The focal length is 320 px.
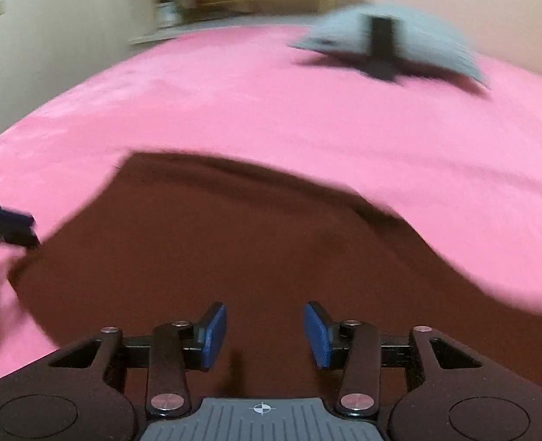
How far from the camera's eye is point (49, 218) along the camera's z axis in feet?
1.11

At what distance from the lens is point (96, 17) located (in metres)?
1.52

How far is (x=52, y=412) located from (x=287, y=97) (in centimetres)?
56.1

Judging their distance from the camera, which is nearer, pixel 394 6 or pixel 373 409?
pixel 373 409

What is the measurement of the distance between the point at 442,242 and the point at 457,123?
0.30 meters

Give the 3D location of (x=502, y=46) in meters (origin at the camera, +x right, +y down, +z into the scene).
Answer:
(0.945, -0.706, 0.908)

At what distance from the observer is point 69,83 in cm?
167.5

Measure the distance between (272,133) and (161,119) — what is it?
0.700 feet

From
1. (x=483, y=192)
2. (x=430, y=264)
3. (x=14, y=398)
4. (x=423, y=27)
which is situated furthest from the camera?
(x=423, y=27)

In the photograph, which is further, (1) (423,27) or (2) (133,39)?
(2) (133,39)

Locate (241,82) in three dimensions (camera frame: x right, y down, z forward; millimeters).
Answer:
(-59, -285, 621)

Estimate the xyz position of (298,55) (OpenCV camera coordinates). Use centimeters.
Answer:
(7.5, -42.7, 75.9)

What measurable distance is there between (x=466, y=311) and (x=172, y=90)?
657 mm

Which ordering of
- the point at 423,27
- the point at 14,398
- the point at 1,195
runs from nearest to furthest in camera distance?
1. the point at 14,398
2. the point at 1,195
3. the point at 423,27

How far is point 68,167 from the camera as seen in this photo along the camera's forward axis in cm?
43.4

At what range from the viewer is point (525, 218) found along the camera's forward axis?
0.898 ft

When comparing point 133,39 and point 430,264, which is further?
point 133,39

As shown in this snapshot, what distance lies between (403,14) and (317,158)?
49.6 cm

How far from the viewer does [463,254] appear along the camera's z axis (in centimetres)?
24.7

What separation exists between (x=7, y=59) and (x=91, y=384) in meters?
2.13

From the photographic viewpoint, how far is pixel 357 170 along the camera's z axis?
355 millimetres

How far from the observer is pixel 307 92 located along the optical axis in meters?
0.55

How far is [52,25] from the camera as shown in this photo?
4.442 feet
